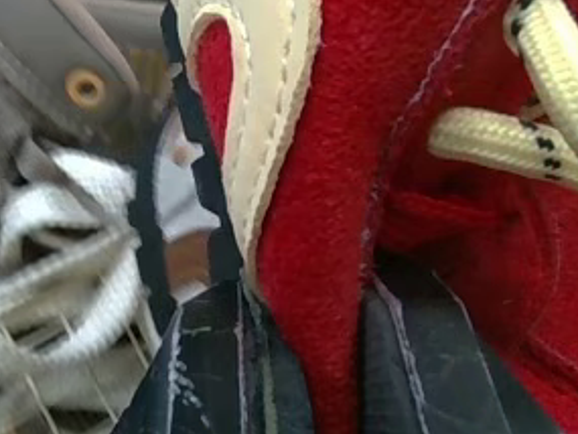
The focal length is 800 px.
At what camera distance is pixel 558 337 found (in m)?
0.10

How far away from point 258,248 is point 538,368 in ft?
0.14

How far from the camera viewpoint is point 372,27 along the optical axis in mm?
70

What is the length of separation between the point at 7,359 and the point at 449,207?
0.356ft

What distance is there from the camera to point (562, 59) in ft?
0.22

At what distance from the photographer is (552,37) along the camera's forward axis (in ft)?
0.22

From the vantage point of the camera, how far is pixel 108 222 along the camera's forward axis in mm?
167

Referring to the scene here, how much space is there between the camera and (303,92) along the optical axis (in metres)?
0.07

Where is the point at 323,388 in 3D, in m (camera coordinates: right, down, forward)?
(0.003, 0.016, 0.075)

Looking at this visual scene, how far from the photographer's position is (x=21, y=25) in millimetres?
170

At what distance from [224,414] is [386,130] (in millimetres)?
28

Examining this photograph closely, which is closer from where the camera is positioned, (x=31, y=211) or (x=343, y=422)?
(x=343, y=422)

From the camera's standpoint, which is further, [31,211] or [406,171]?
[31,211]

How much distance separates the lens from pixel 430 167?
0.08 meters

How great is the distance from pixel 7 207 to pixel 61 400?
0.04 m

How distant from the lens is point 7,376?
0.16 meters

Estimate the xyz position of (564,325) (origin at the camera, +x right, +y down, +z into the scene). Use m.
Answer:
(0.034, 0.014, 0.102)

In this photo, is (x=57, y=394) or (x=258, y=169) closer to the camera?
(x=258, y=169)

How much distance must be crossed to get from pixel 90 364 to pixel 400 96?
0.12 metres

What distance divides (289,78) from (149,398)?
3.1 cm

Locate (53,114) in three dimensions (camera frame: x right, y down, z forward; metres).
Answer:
(-0.052, -0.023, 0.176)
